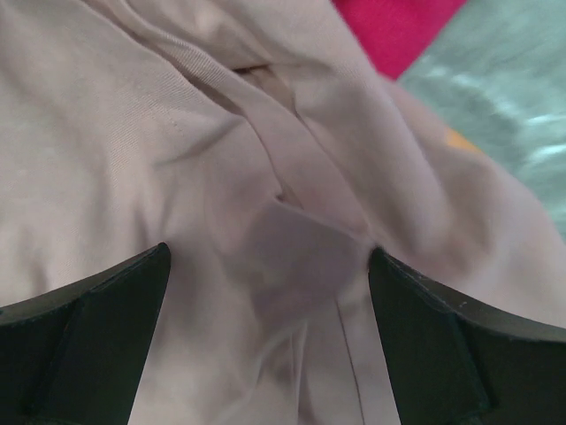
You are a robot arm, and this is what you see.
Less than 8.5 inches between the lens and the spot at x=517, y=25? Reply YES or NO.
YES.

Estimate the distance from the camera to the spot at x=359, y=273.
About 6.1 inches.

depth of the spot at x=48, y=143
About 5.8 inches.

